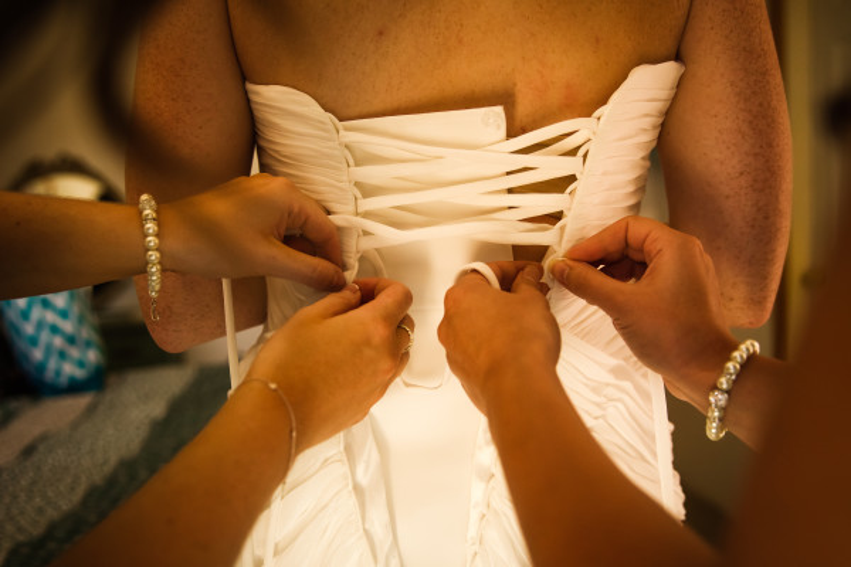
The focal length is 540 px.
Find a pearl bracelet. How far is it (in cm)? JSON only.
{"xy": [152, 250], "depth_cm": 36.0}
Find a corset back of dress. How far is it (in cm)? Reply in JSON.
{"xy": [455, 186], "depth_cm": 39.7}
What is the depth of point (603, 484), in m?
0.247
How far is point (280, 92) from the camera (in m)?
0.382
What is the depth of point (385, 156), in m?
0.397
